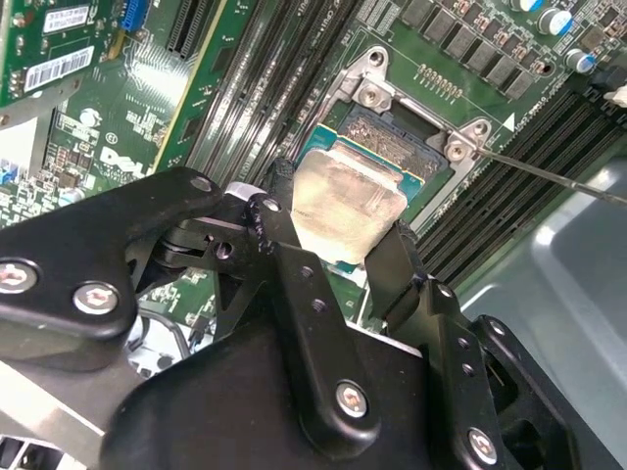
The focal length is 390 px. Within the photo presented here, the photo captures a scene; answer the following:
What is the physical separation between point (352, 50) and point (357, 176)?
2.11 inches

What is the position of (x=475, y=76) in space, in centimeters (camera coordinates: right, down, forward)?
(6.6, -6.3, 15.6)

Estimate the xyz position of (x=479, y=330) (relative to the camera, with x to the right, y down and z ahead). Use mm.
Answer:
(48, 28, 111)

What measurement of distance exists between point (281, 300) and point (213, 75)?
0.327ft

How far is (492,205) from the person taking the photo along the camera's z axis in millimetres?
189

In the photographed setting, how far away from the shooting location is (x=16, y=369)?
5.4cm

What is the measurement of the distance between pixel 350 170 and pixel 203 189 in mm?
54

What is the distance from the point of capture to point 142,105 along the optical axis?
6.48 inches

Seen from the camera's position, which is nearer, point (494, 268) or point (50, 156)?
point (50, 156)

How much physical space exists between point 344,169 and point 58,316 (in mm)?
99

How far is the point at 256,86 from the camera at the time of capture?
0.518ft

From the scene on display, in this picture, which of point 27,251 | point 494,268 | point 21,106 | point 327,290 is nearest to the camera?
point 27,251

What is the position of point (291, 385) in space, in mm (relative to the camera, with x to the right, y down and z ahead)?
(-3, 26, 66)

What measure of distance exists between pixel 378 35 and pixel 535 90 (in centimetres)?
7.0

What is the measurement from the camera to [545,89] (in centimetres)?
15.9

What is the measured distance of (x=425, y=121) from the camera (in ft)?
0.543

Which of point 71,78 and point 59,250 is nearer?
point 59,250

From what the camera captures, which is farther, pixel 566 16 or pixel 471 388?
pixel 566 16

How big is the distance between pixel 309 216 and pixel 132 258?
0.245 feet

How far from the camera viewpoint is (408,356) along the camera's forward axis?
0.295 feet

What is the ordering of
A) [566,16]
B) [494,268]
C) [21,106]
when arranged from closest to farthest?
[21,106], [566,16], [494,268]

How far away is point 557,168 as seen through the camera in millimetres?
177

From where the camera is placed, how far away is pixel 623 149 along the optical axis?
0.563ft
